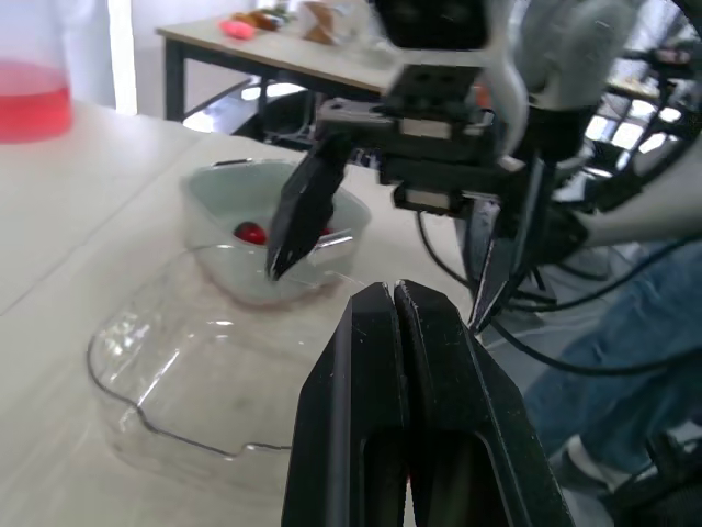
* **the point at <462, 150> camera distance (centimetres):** 17.1
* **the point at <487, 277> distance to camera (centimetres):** 18.4
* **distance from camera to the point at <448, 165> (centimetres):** 17.9
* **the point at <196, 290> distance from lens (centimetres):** 34.4
